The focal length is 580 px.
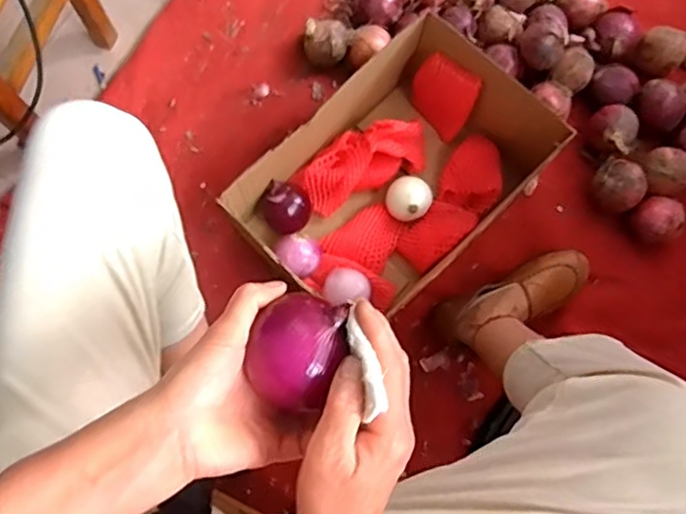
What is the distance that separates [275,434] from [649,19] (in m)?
1.007

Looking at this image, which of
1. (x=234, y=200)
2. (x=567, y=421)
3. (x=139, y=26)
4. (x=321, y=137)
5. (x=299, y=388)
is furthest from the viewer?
(x=139, y=26)

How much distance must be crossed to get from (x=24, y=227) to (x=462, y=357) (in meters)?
0.625

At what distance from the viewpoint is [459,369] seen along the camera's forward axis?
0.859m

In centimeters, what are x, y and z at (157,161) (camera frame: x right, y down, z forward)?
(-16.6, -8.5, 50.5)

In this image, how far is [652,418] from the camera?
43.8 cm

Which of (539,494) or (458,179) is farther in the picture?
(458,179)

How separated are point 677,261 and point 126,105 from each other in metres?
0.894

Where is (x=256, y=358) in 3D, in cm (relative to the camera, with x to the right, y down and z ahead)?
(-5.3, 6.1, 34.5)

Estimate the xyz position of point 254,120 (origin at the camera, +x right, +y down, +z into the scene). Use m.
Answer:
(-0.145, -0.219, 0.926)

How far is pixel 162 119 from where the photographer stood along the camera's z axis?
90.4cm

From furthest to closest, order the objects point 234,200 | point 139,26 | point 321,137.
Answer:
1. point 139,26
2. point 321,137
3. point 234,200

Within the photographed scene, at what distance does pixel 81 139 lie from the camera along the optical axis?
1.534ft

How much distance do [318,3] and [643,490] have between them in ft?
2.808

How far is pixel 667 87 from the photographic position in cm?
91.3

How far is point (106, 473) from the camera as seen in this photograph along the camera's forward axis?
11.62 inches

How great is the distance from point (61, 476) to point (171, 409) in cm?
6.4

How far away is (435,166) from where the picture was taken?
3.042 ft

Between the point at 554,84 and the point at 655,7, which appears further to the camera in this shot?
the point at 655,7

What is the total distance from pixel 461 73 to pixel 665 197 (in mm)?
359

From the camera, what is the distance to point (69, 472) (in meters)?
0.293

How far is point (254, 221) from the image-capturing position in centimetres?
89.2

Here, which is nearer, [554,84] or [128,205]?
[128,205]
